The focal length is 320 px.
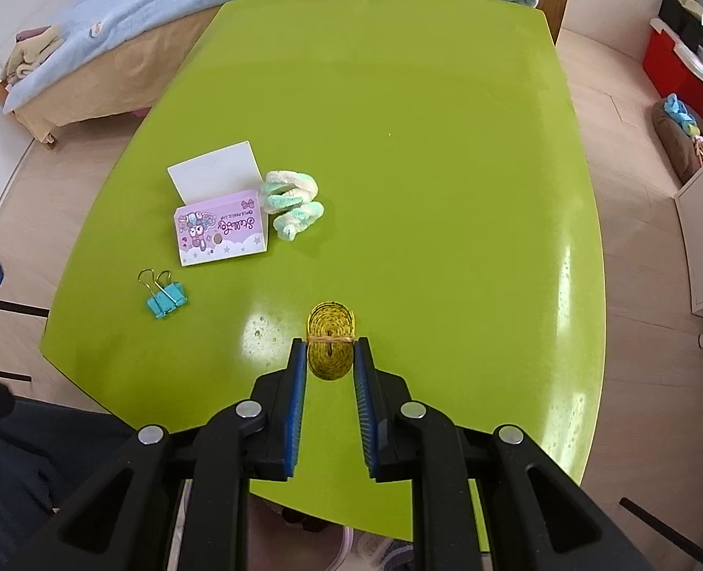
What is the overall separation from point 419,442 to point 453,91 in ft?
0.854

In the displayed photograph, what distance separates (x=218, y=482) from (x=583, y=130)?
104.5cm

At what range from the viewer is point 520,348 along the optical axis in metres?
0.162

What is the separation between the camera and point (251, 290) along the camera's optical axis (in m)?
0.188

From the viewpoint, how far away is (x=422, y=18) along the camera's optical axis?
268 mm

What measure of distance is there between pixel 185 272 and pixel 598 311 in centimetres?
27.9

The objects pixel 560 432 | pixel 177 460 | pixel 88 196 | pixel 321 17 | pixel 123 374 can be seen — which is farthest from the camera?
pixel 88 196

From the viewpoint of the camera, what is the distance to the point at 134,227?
215mm

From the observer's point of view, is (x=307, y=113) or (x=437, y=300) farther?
(x=307, y=113)

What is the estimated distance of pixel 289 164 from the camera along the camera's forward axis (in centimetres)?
21.4

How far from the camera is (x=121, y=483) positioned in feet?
0.157

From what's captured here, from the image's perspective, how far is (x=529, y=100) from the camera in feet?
0.714

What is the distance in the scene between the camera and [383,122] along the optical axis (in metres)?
0.219

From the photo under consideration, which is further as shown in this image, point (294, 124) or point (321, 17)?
point (321, 17)

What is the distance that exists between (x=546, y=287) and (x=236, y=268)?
7.62 inches

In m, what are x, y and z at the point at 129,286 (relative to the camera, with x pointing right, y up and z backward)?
(-0.165, -0.002, -0.199)

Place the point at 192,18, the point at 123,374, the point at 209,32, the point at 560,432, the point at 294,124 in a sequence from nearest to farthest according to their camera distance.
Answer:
the point at 560,432 < the point at 123,374 < the point at 294,124 < the point at 209,32 < the point at 192,18

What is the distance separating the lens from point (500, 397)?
0.155 m

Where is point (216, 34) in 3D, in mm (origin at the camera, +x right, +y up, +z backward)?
(-177, 342, -310)

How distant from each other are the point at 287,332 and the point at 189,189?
0.118 meters

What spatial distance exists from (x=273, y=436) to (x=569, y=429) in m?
0.173

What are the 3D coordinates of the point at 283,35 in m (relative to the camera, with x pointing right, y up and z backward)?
(-0.073, 0.286, -0.281)

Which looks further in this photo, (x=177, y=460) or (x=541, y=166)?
(x=541, y=166)
